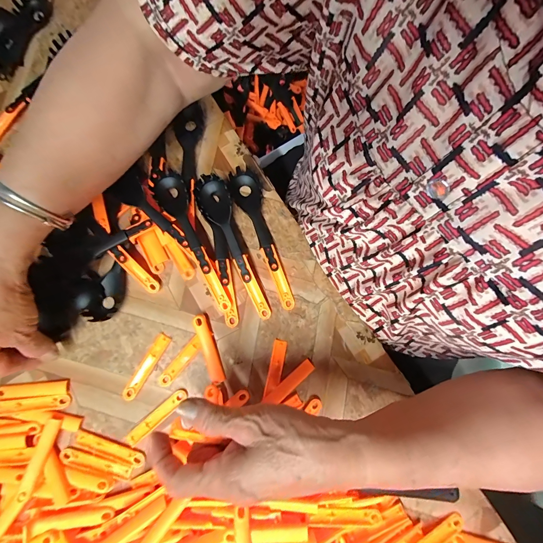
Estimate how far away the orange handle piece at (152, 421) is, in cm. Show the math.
Edge pixels: (127, 443), (186, 391)
Actual size across the line of sight ≈ 8.5 cm
Apparent size = √((186 − 127)² + (443 − 391)²) = 79 px
Focal length ≈ 290 px
Depth = focal length × actual size ÷ apparent size = 290 × 8.5 ÷ 79 = 31.2 cm
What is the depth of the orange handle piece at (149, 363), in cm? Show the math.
Edge pixels: (166, 335), (125, 400)
Actual size across the line of sight ≈ 8.5 cm
Apparent size = √((166 − 125)² + (400 − 335)²) = 77 px
Depth = focal length × actual size ÷ apparent size = 290 × 8.5 ÷ 77 = 32.0 cm
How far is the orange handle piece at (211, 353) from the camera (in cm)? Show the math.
Edge pixels: (198, 314), (220, 383)
Actual size across the line of sight ≈ 8.0 cm
Apparent size = √((220 − 198)² + (383 − 314)²) = 72 px
Depth = focal length × actual size ÷ apparent size = 290 × 8.0 ÷ 72 = 32.2 cm
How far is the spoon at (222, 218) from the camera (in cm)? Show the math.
Edge pixels: (210, 173), (261, 318)
Actual size across the line of sight ≈ 17.5 cm
Apparent size = √((261 − 210)² + (318 − 173)²) = 154 px
Depth = focal length × actual size ÷ apparent size = 290 × 17.5 ÷ 154 = 33.0 cm
